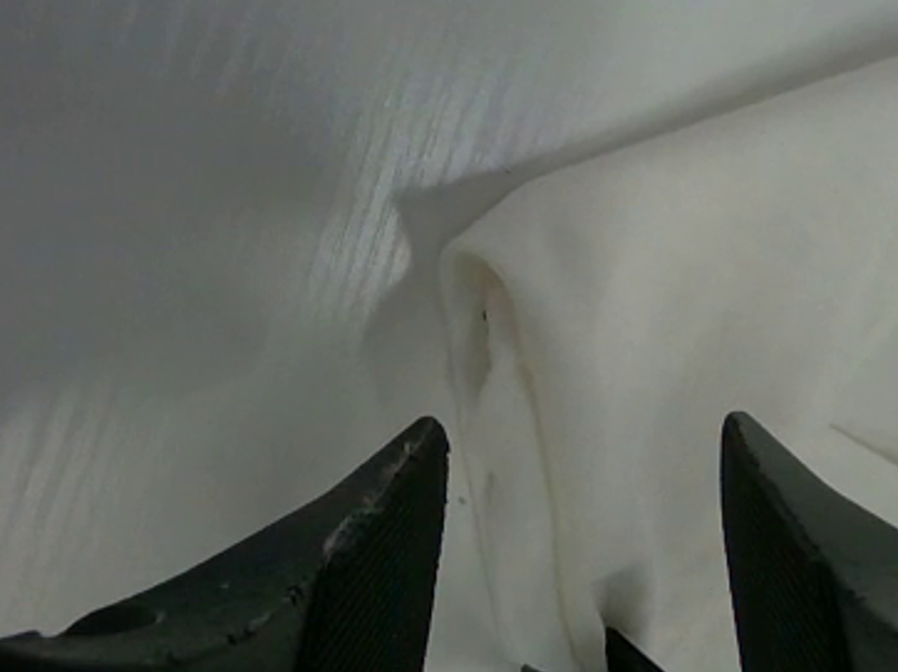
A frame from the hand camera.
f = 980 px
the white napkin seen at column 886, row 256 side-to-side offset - right by 8.4 centimeters
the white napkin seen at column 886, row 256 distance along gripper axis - 9.8 centimeters
